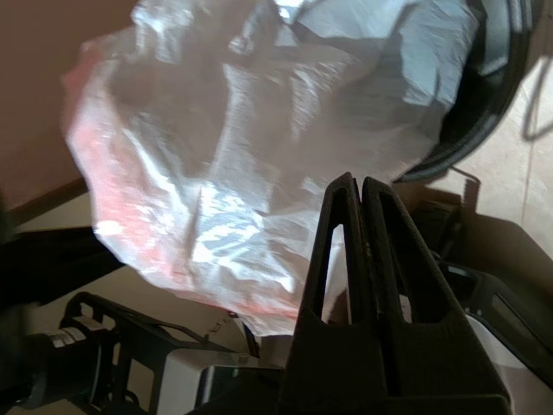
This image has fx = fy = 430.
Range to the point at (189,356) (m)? 0.501
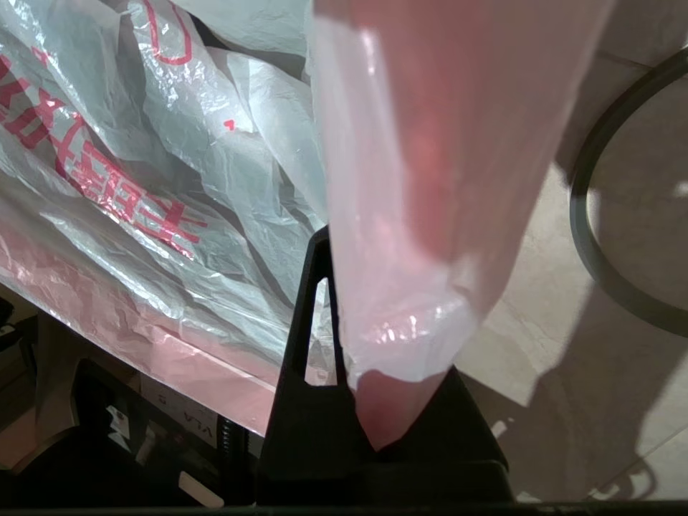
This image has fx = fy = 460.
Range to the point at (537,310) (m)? 0.479
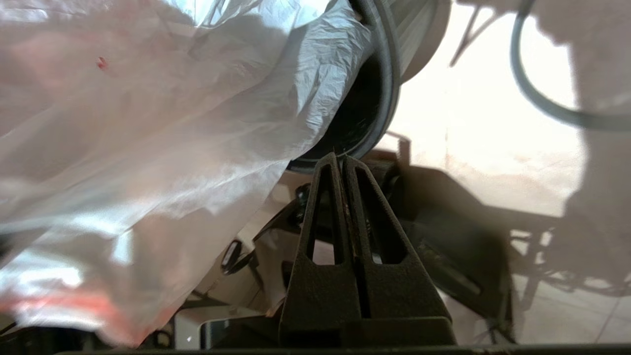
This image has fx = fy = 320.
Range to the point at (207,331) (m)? 0.459
